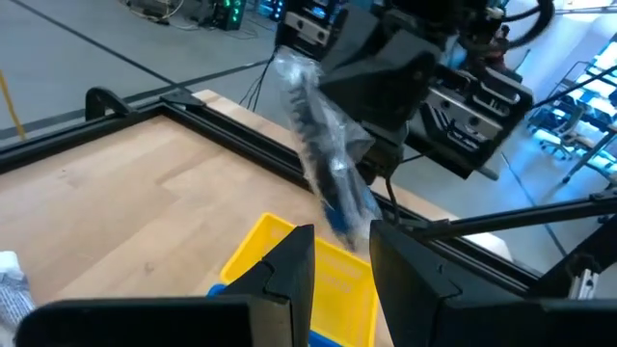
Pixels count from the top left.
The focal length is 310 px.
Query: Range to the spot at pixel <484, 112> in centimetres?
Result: ~19.2 cm
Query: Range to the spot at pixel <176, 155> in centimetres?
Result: ~48.1 cm
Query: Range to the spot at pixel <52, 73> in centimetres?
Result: ~201.0 cm
